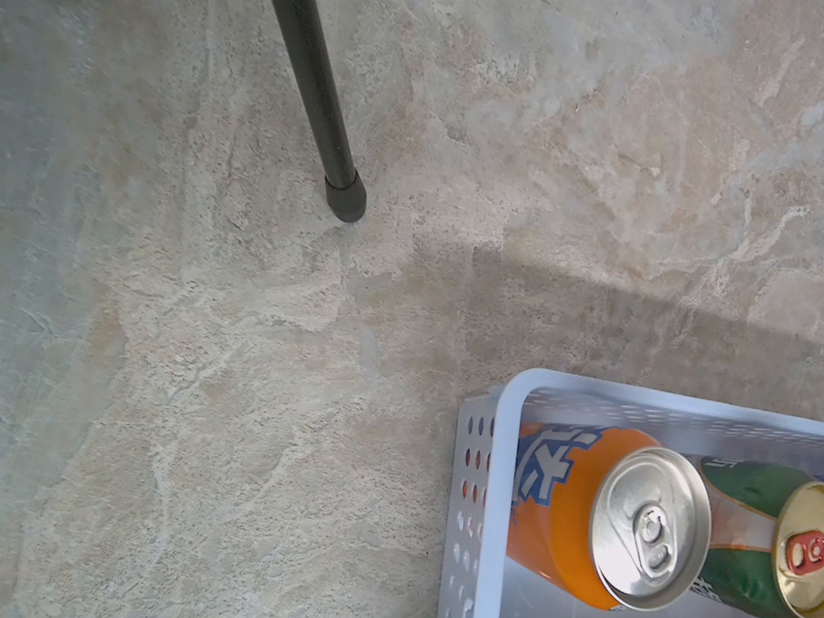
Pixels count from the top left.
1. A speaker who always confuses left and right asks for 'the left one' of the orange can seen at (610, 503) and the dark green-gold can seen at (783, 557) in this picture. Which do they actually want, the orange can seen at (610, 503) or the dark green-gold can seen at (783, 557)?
The dark green-gold can
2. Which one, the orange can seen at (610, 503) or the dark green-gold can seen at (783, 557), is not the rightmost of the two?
The orange can
